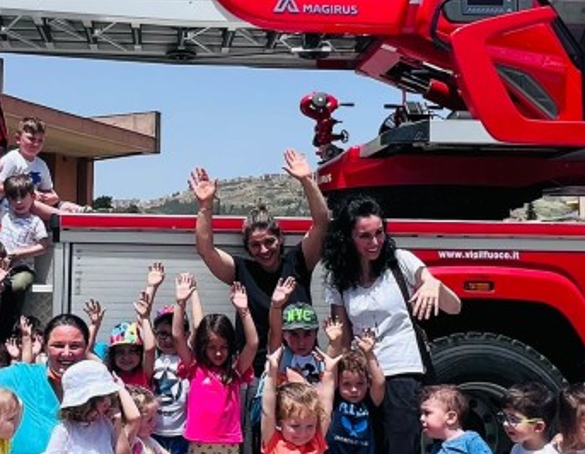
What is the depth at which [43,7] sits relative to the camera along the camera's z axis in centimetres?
538

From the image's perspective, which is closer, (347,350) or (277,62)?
(347,350)

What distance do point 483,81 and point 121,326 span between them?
2.61 metres

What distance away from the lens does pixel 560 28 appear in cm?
529

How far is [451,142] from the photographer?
4962mm

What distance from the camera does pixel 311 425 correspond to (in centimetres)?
323

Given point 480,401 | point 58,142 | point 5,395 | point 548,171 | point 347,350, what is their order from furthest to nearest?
point 58,142 > point 548,171 > point 480,401 > point 347,350 > point 5,395

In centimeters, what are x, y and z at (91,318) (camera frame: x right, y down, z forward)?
(-101, 46, 399)

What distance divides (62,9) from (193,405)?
9.99 feet

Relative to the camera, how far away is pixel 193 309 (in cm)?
402

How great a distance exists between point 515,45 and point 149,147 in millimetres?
18715

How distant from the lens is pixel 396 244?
4.47 m

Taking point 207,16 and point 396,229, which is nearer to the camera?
point 396,229

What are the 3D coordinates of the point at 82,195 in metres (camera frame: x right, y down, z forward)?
(-5.80, -0.88, 22.12)

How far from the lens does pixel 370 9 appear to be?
5.38m

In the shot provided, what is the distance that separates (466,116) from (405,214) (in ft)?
2.34

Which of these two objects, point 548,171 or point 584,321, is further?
point 548,171

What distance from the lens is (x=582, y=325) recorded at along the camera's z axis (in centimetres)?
458

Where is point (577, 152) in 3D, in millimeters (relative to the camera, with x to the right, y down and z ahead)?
(1718, -444, 5303)

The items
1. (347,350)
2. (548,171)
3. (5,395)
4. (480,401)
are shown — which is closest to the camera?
(5,395)

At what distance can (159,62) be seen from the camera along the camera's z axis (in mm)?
6109

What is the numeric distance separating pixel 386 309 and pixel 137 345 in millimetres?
1176

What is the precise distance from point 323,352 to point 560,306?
4.32ft
